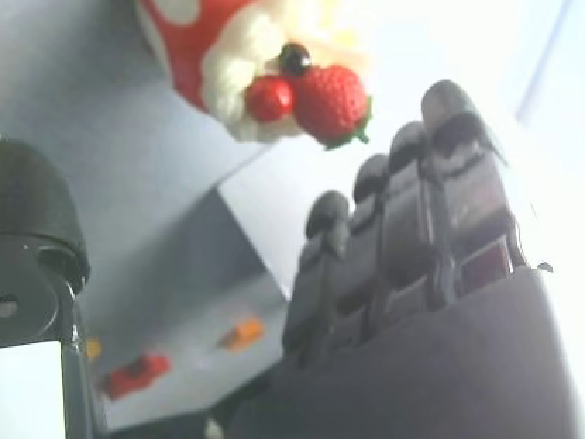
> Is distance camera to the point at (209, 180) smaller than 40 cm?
Yes
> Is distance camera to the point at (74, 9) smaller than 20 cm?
Yes
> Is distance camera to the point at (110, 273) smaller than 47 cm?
Yes
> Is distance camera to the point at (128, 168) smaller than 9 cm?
No
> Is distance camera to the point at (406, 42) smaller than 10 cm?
No
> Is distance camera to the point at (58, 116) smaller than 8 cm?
No
